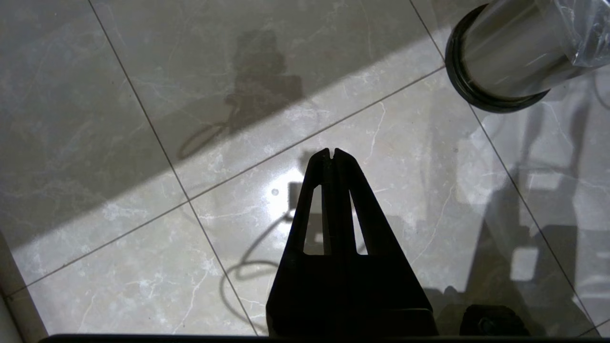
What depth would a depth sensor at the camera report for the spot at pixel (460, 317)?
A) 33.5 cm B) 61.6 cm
B) 61.6 cm
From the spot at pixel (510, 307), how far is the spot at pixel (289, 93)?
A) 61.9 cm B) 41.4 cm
A) 61.9 cm
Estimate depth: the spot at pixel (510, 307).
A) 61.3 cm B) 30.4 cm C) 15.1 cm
A) 61.3 cm
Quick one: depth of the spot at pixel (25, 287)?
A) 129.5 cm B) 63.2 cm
B) 63.2 cm
